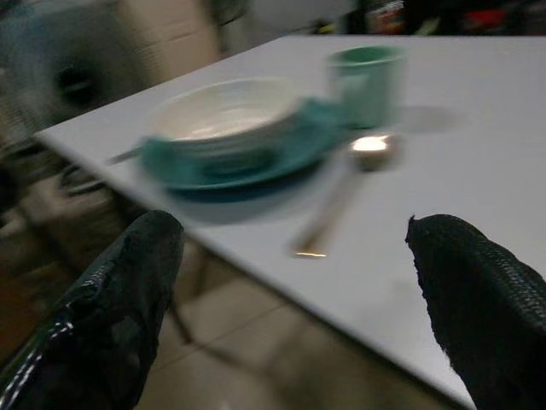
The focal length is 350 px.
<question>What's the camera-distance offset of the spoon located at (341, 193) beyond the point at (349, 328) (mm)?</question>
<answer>108mm.</answer>
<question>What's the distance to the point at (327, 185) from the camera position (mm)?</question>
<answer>320mm.</answer>
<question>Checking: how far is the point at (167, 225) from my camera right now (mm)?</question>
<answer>90mm.</answer>
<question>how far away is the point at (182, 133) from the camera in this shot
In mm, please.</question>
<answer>371mm.</answer>
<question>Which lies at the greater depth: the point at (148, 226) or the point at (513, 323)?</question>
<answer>The point at (148, 226).</answer>
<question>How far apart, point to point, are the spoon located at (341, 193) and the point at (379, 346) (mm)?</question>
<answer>148mm.</answer>
